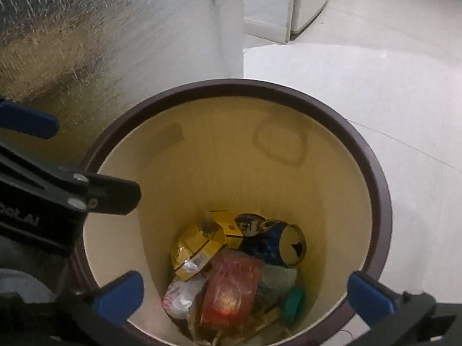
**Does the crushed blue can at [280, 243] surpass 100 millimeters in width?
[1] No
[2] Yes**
1

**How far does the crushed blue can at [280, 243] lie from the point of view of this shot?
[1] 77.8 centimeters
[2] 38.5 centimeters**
2

